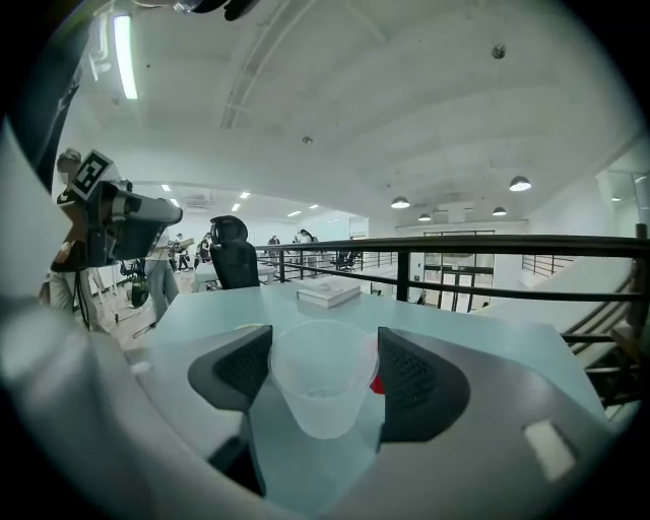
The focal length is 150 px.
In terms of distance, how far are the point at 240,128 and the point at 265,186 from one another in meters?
1.377

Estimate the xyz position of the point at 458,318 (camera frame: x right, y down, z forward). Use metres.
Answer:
(0.420, 0.201, 0.377)

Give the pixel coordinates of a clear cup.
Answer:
[323, 391]

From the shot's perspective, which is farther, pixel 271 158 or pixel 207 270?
pixel 271 158

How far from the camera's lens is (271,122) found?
2.458 meters

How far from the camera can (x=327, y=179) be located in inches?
163.13

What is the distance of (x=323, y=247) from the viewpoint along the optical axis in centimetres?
118.9

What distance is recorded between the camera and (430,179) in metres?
4.316

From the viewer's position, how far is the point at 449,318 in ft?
1.270

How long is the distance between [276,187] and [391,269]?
221.52 inches

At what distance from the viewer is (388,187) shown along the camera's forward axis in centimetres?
510.3

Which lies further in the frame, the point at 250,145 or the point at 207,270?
the point at 250,145

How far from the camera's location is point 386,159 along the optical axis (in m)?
3.885

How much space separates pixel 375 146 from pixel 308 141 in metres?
2.034

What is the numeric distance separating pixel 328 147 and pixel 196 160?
10.069 feet

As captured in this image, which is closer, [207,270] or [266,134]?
[207,270]

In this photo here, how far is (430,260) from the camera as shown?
674.8cm

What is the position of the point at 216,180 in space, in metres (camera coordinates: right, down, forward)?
(-2.129, -1.463, 2.463)
